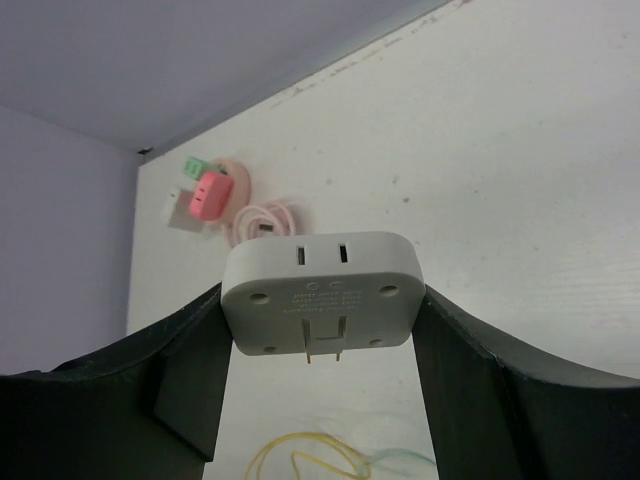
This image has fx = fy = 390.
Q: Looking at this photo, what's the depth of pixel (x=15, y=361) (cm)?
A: 59.8 cm, roughly.
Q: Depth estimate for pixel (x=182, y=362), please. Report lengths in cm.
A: Estimated at 9.1 cm.
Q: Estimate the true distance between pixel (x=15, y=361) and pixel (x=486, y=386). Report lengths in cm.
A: Somewhere around 74.5 cm.
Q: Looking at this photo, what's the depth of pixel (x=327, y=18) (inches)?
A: Roughly 18.9 in.
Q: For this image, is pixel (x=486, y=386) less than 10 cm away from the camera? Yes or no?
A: yes
